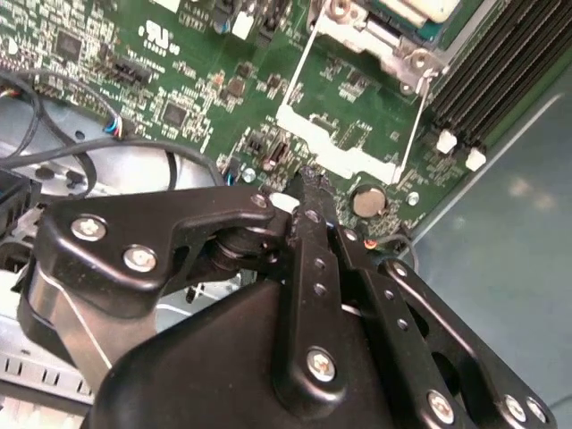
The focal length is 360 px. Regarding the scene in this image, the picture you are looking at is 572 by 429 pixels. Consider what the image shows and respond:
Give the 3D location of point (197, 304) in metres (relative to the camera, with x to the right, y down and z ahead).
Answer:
(-0.038, 0.040, 0.157)

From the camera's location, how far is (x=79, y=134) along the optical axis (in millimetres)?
216

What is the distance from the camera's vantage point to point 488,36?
0.17 metres

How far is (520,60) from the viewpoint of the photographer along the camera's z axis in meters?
0.17

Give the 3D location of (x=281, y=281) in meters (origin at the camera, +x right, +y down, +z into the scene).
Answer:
(-0.001, 0.018, 0.092)

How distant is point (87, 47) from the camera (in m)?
0.17

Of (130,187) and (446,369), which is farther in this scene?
(130,187)

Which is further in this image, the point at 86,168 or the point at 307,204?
the point at 86,168

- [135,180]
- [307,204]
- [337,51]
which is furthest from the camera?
[135,180]

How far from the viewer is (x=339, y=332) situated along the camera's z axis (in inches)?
2.84

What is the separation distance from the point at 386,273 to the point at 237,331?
0.06 meters

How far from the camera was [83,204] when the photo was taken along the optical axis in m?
0.07

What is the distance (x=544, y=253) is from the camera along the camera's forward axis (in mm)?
235

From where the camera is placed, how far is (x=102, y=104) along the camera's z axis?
0.574ft

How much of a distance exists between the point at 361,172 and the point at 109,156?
0.512ft

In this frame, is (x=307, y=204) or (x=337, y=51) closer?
(x=307, y=204)

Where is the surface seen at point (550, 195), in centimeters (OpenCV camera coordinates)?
(14.8, -1.0, 19.4)

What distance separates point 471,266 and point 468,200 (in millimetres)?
61

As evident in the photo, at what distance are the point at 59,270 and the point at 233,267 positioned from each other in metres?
0.05

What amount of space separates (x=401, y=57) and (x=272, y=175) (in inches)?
3.66

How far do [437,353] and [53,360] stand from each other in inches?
7.38

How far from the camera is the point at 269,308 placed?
0.08 metres

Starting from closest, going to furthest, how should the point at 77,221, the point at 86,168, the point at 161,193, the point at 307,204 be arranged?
1. the point at 77,221
2. the point at 161,193
3. the point at 307,204
4. the point at 86,168
